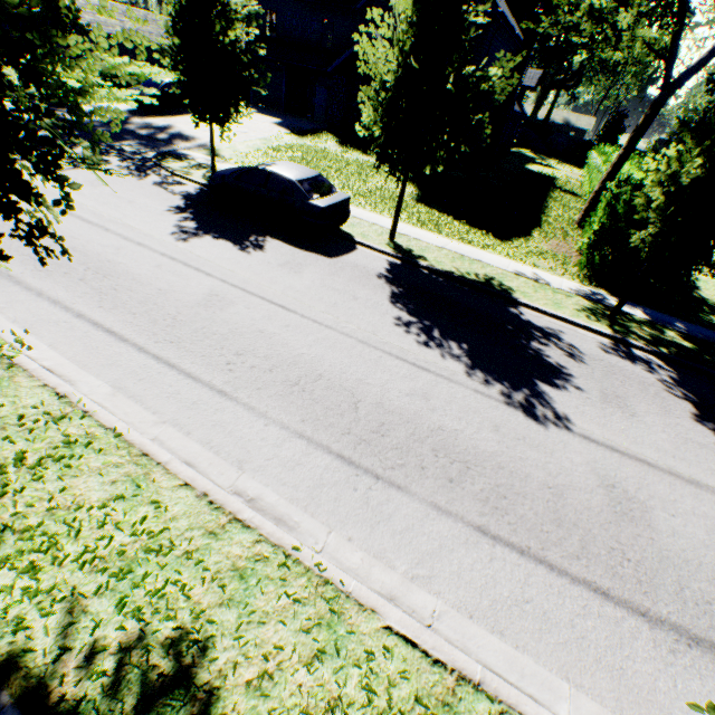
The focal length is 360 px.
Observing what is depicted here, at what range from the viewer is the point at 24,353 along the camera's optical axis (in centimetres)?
549

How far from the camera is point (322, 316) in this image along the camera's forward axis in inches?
307

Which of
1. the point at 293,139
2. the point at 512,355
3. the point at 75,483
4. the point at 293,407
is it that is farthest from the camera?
the point at 293,139

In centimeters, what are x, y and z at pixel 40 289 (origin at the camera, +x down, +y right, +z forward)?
(-128, -602, 679)

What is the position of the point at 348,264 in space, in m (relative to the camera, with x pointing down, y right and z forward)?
(-2.67, -0.27, 10.25)

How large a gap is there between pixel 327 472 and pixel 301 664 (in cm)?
203

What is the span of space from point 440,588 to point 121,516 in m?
3.52

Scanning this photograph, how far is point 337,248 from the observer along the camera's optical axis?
36.3 ft

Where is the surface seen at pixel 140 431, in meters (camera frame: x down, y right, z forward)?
(0.99, -2.91, 4.78)

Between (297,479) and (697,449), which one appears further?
(697,449)

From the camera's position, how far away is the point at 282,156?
18.7 metres

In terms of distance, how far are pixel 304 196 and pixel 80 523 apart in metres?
9.54

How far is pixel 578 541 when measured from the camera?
4.64 m

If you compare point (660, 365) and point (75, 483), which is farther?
point (660, 365)

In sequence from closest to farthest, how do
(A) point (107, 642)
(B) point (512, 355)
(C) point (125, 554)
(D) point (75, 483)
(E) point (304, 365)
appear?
(A) point (107, 642) < (C) point (125, 554) < (D) point (75, 483) < (E) point (304, 365) < (B) point (512, 355)

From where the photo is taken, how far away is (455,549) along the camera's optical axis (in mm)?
4281

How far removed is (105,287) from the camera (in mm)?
7215

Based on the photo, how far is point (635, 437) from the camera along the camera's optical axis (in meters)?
6.48

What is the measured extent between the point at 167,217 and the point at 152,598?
10.4m

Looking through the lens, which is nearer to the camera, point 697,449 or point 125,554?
point 125,554

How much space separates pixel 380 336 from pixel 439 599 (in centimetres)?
484

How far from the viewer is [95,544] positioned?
355 centimetres

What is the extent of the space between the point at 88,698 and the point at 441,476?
13.5 ft
